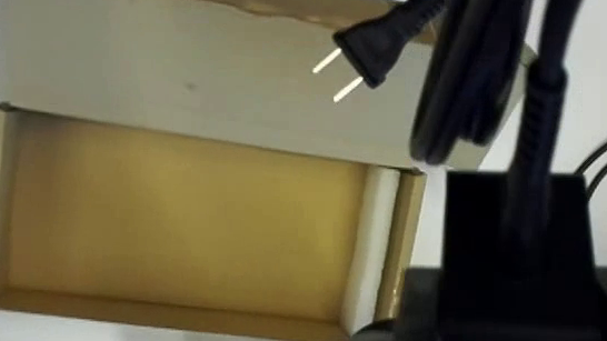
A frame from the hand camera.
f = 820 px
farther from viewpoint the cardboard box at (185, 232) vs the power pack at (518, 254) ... cardboard box
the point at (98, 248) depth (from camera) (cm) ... 52.6
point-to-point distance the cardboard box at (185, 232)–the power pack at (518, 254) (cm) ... 40.4
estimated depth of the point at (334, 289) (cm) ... 55.0
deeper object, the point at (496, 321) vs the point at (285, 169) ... point at (285, 169)
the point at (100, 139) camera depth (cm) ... 51.8
